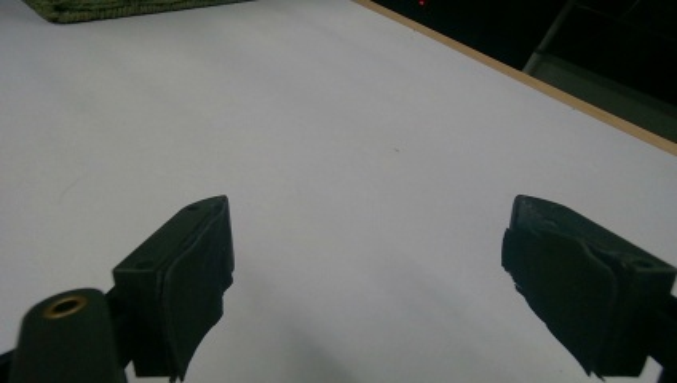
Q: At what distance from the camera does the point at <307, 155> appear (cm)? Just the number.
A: 21.6
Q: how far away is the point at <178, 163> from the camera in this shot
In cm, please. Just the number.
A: 18.8
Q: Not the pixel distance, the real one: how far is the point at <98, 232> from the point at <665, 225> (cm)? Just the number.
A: 34.9
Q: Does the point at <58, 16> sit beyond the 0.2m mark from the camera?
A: yes
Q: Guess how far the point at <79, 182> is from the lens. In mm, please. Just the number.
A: 165
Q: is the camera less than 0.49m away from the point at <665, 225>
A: yes
